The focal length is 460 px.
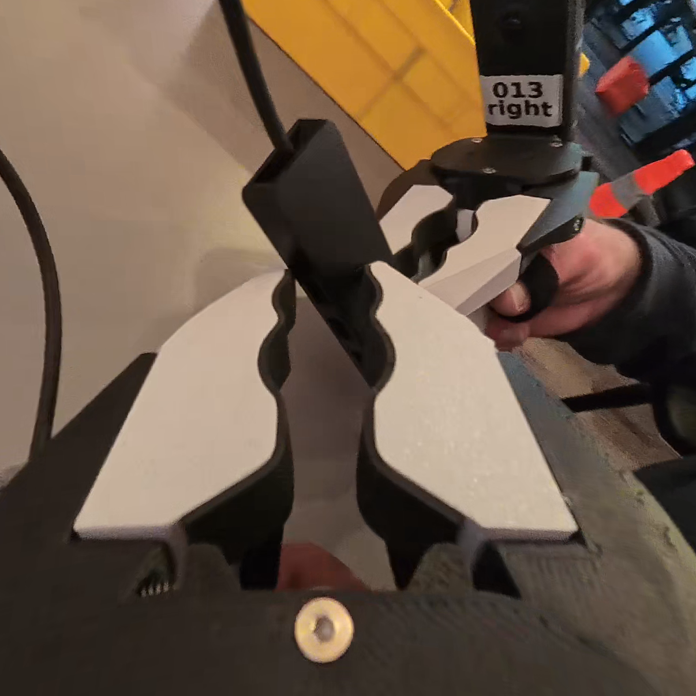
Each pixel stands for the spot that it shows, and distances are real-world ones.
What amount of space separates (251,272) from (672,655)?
221mm

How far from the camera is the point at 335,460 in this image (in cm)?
24.0

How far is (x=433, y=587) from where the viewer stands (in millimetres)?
59

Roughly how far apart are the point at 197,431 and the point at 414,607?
0.042 meters

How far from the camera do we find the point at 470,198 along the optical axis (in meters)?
0.229

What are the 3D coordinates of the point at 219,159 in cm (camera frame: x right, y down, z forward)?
(-7.4, -11.0, 25.6)

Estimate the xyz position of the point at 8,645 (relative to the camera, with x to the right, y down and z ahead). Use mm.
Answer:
(-38, 32, 53)

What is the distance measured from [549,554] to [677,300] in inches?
12.29

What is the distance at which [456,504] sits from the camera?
68 mm

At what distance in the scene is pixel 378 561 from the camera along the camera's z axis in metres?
0.237

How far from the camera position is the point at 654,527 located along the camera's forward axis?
67mm

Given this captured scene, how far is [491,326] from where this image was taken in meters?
0.249

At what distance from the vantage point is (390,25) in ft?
0.926

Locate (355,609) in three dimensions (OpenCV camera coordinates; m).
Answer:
(0.001, 0.028, 0.053)

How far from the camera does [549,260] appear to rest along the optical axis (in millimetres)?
207
